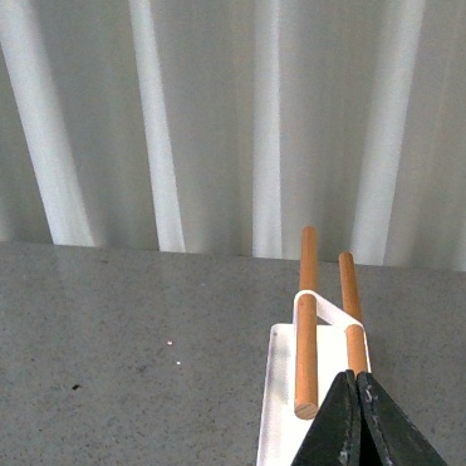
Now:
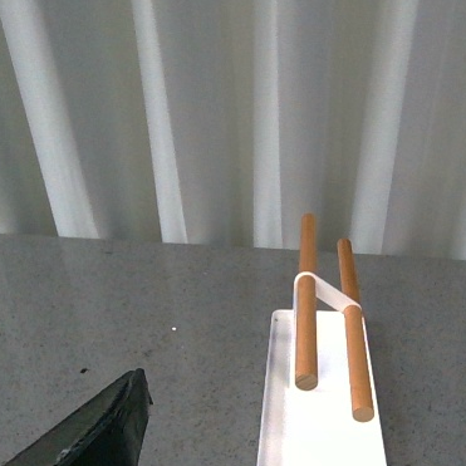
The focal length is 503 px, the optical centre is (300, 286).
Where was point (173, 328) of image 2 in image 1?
[169, 342]
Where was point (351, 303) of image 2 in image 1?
[352, 322]
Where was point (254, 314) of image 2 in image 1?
[252, 328]
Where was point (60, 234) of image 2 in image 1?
[55, 241]
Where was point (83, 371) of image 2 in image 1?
[75, 387]
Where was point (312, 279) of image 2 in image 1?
[312, 298]
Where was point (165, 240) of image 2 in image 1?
[162, 249]
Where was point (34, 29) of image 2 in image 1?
[29, 33]
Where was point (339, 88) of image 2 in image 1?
[342, 96]
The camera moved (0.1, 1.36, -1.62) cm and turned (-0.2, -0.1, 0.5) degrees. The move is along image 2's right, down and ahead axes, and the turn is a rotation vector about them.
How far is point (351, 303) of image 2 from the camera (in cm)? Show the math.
In image 1: (352, 322)
Lens distortion: small
Without the rotation = (352, 322) rotated by (0.2, 0.1, -0.5) degrees = (353, 320)
Disparity in y = 320 - 303 = 17 px
Pixels from centre = 320 - 286 = 34 px
Depth = (focal length × move down - pixels from centre × move ahead) / disparity = (503 × 1.36 - 34 × (-1.62)) / 17 = (684.08 - (-55.08)) / 17 = 739.16 / 17 = 43.5 cm
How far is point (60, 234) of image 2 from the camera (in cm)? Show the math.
In image 1: (55, 241)
Lens distortion: small
Without the rotation = (55, 241) rotated by (0.2, 0.1, -0.5) degrees = (56, 241)
Disparity in y = 241 - 234 = 7 px, too small to triangulate
Depth ≈ 78.3 cm
